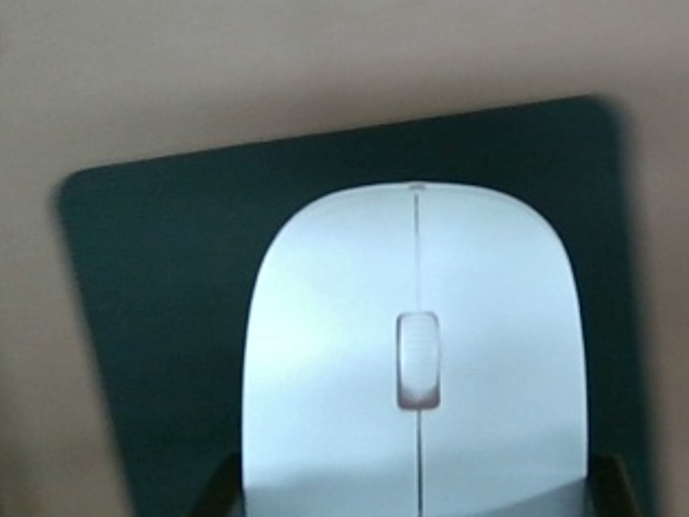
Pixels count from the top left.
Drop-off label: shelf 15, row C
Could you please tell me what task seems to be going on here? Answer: Gripping or positioning a computer mouse
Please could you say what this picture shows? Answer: The picture shows a close view from above of a white computer mouse over a dark mat on a beige surface.
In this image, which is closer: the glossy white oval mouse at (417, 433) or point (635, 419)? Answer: The glossy white oval mouse at (417, 433)
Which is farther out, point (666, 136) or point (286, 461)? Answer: Point (666, 136)
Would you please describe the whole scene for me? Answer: A white computer mouse with a scroll wheel fills the lower middle of the view, in front of a dark green, mat-like rectangle with rounded corners. The surface around it is a plain beige or light brown. Dark shapes, probably gripper fingers, show at the bottom on either side of the mouse.
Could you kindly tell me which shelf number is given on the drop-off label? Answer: The drop-off label gives shelf 15.
